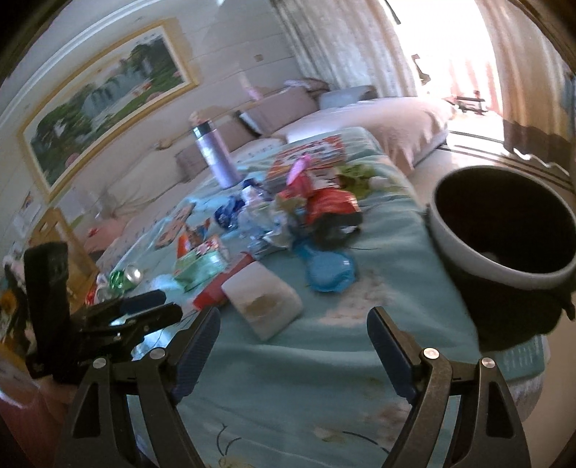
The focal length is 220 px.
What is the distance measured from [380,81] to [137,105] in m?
2.365

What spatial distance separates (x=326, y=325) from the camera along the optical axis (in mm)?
172

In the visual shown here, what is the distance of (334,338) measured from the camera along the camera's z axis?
158mm

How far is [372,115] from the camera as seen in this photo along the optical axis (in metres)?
1.135

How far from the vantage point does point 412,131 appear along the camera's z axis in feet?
3.329

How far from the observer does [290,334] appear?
179mm

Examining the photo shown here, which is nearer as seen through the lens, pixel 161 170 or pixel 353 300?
pixel 353 300

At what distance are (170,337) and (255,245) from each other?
160mm

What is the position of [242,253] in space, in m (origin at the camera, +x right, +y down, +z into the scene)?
(-0.055, 0.024, 0.268)

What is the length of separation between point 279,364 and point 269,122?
6.843 feet

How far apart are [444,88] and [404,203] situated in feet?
10.981

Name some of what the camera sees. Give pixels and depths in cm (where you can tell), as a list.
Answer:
- dark liner (505, 246)
- blue toy (329, 271): 20.5 cm
- white block (262, 300): 18.7 cm

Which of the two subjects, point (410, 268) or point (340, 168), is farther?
point (340, 168)

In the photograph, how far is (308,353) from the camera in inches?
5.93

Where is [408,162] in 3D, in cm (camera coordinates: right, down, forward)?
(63.4, -38.7, 102.1)

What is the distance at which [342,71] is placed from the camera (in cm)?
189.6

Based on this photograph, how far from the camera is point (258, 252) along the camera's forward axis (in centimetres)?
28.6

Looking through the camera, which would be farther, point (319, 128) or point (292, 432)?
point (319, 128)
